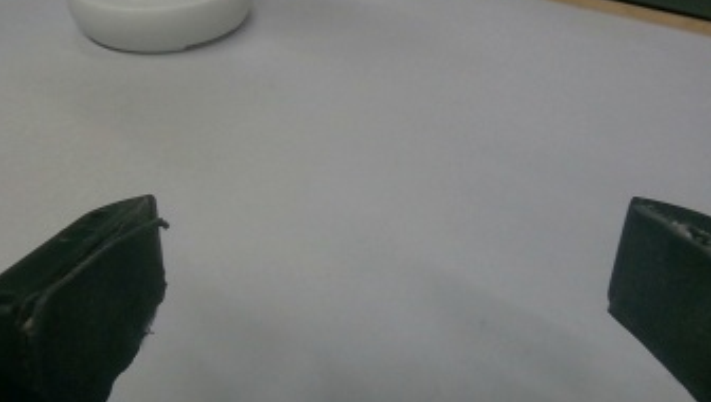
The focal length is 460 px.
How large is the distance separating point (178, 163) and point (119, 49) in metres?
0.12

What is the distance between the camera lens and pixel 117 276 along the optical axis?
0.07 metres

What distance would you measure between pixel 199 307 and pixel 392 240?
77mm

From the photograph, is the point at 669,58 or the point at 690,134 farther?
the point at 669,58

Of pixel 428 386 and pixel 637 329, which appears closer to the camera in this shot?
pixel 637 329

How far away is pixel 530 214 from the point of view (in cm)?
20.1

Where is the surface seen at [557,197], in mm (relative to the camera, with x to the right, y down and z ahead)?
(90, -2, 210)

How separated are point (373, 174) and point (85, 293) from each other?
0.525 ft

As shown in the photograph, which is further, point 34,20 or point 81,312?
point 34,20

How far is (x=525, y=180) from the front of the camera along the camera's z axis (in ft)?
0.71

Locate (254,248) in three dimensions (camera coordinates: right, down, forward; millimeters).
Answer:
(-39, 18, 178)

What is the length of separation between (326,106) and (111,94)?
0.12 metres

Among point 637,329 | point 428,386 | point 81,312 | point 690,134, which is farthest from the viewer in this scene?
point 690,134

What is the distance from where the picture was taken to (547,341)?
0.16 meters

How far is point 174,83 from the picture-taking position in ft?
0.85

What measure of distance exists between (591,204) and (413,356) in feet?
0.38

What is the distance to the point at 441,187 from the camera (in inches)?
8.28

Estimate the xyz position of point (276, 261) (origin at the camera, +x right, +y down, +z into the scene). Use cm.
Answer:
(-3.0, 2.3, 17.4)

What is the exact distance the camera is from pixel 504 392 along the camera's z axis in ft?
0.47

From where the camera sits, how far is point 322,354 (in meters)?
0.15

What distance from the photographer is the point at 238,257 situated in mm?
174

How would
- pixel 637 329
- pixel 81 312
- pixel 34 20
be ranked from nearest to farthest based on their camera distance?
pixel 81 312
pixel 637 329
pixel 34 20

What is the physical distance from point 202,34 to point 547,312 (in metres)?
0.24
